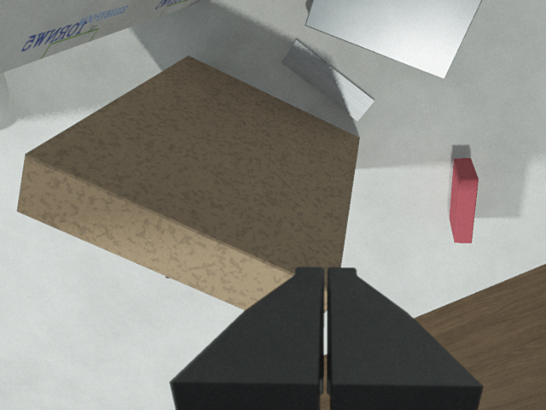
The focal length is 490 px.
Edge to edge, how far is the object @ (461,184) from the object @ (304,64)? About 7.2 cm.
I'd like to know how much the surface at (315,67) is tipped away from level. About 0 deg.
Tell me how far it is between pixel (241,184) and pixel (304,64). About 13.3 cm.
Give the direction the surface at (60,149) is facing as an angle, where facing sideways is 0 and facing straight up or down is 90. About 0 deg.
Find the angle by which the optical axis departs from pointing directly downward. About 31 deg.
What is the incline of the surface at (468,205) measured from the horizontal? About 0 deg.
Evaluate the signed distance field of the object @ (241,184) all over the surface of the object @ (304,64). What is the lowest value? About 1.1 cm.
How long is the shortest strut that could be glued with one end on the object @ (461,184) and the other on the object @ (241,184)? About 7.0 cm.
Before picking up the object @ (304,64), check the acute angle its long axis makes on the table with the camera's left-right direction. About 34 deg.
